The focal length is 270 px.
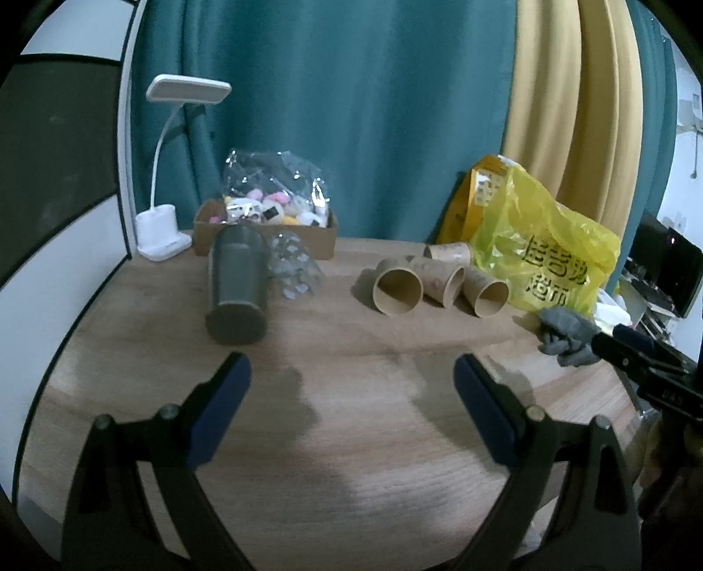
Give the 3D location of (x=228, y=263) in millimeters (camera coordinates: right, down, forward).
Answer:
(-139, -24, 287)

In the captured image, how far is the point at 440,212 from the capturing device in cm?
59.4

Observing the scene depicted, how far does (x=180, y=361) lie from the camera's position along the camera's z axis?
24.7cm

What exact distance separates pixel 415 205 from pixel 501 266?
23.6 centimetres

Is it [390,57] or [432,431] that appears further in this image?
[390,57]

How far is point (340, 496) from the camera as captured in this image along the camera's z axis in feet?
0.547

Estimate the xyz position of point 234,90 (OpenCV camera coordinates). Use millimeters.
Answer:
(-215, -363, 374)

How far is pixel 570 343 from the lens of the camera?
12.81 inches

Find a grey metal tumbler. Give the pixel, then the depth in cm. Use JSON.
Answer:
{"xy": [237, 290], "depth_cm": 26.4}

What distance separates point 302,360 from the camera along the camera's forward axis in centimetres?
28.7

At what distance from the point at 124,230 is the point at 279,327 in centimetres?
36.4

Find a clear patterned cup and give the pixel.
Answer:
(292,272)

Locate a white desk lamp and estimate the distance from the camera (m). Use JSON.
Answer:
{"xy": [157, 228], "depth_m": 0.400}

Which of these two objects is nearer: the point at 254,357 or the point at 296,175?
the point at 254,357

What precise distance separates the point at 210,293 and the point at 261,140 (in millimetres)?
332

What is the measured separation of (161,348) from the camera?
252 mm

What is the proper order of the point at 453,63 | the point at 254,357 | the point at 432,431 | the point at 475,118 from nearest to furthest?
1. the point at 432,431
2. the point at 254,357
3. the point at 453,63
4. the point at 475,118

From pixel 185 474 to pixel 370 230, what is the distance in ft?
2.004

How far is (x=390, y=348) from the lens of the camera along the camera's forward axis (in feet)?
1.075

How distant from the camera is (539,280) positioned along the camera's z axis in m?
0.431
